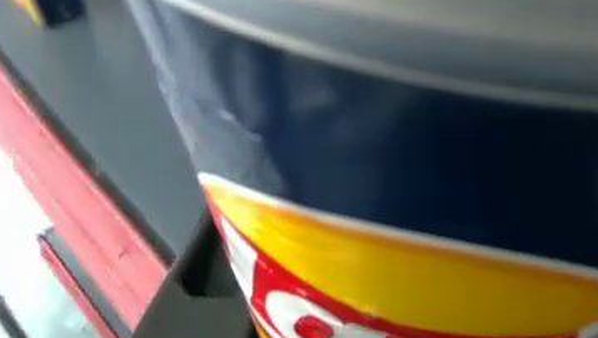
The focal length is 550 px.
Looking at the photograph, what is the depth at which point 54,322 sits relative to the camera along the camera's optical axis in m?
1.244

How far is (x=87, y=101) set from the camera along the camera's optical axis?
1.321ft

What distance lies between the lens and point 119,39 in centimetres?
44.3

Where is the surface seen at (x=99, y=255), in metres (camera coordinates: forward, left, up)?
(0.372, 0.128, -0.056)

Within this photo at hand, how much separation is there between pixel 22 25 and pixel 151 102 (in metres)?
0.141

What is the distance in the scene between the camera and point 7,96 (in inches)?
16.32

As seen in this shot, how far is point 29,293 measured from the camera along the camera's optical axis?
1.285 metres

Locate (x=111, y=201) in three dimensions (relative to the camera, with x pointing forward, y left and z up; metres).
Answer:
(0.353, 0.115, -0.020)

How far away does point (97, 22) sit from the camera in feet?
1.488

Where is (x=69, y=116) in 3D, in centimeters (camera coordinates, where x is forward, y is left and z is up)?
(39.4, 15.7, 3.7)

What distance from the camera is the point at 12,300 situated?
4.208 feet

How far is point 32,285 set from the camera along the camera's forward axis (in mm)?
1297

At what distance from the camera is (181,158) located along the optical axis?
0.372 metres
